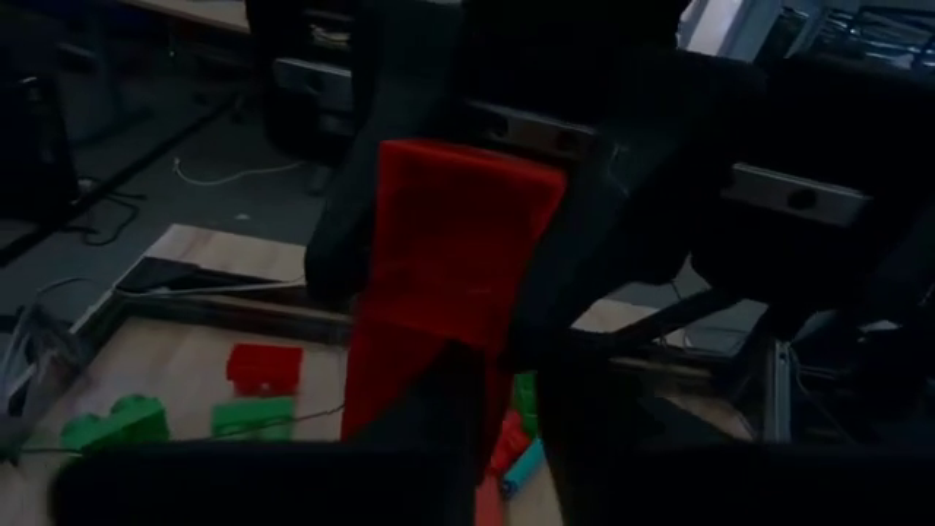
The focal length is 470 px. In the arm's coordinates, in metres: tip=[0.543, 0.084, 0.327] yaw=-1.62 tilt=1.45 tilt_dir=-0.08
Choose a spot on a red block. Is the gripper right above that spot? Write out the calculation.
Red block: pixel (444, 292)
Going straight down, the gripper lands at: (514, 350)
Error right in the image ≈ -0.019 m
Error up in the image ≈ -0.016 m, after correcting for the viewing angle (in raw pixels, the point is above the landing spot)
Image right, in the arm's axes = (cos(yaw), sin(yaw)) = (cos(-1.62), sin(-1.62)) = (-0.049, -0.999)
Image up, in the arm's axes = (-sin(yaw), cos(yaw)) = (0.999, -0.049)
Move = error right * image right + error up * image up = -0.019 * (-0.049, -0.999) + (-0.016) * (0.999, -0.049) = (-0.015, 0.020) m
New position = tip + move = (0.543, 0.084) + (-0.015, 0.020) = (0.528, 0.104) m
Length of the move = sqrt((-0.015)^2 + 0.020^2) = 0.025 m
Lined up (within 0.02 m)? 0.025 >= 0.02, so no
